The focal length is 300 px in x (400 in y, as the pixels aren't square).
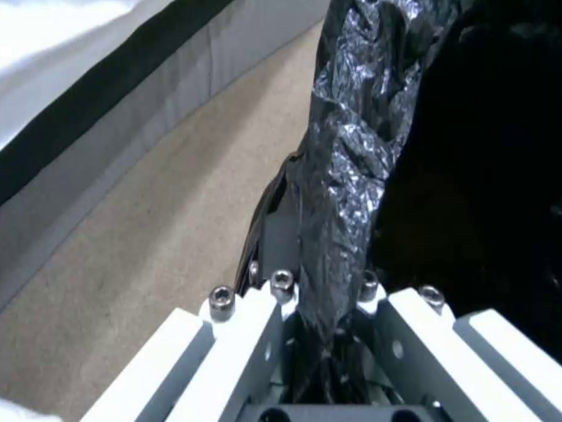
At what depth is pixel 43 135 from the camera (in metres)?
0.338

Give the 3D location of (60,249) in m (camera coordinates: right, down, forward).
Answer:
(-0.362, 0.047, 0.481)

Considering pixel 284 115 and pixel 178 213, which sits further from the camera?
pixel 284 115

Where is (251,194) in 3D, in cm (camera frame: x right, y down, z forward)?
(-6.0, -2.6, 60.2)

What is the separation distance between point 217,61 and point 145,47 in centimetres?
27.2

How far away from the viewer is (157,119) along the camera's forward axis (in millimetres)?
583

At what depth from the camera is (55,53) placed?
0.274m

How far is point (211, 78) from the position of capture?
693mm

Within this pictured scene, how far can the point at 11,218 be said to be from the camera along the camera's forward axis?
40.4cm

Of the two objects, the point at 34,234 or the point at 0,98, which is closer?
the point at 0,98

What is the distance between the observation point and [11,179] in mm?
330

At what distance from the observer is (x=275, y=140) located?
695 mm

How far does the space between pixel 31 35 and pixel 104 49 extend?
9.0 centimetres

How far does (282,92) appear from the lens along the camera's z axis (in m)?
0.785

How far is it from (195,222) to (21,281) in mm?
269

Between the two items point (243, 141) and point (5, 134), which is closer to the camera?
point (5, 134)

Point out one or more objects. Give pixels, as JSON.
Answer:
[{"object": "crinkly black bag", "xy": [344, 171]}]

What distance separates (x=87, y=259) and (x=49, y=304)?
0.225 ft
